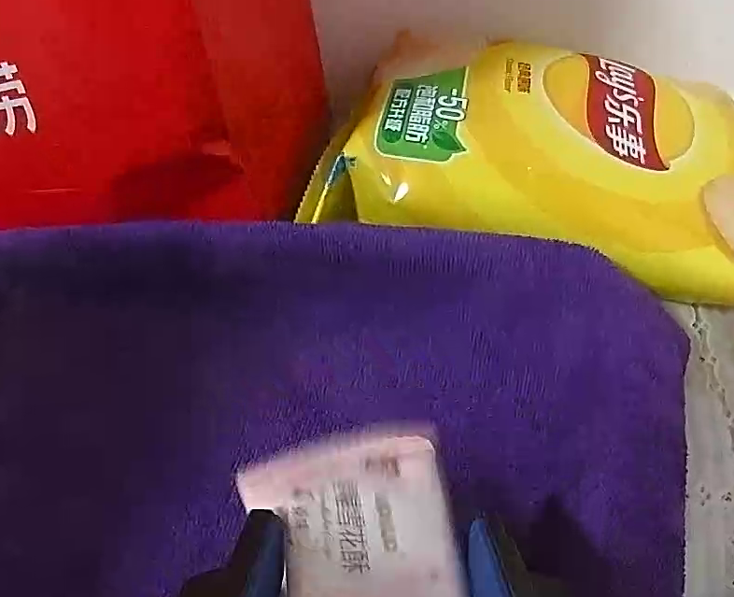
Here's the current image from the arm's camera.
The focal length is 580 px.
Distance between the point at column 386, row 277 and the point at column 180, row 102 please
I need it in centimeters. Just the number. 7.8
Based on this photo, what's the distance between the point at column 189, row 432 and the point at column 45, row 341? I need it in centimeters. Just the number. 7.8
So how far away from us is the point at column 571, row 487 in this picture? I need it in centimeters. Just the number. 12.3
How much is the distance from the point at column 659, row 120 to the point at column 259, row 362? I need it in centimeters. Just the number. 16.7
